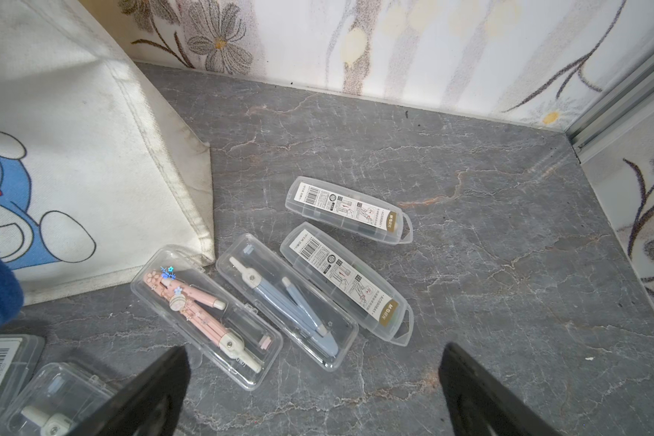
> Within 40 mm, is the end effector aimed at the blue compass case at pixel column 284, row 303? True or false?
false
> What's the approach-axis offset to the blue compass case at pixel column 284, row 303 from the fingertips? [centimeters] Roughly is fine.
11 cm
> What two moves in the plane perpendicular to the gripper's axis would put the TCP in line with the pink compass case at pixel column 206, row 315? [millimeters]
left by 92 mm, down by 82 mm
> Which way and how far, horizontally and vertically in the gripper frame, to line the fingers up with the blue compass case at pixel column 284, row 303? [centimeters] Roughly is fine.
left by 3 cm, down by 8 cm
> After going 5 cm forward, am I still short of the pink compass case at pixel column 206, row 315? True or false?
true
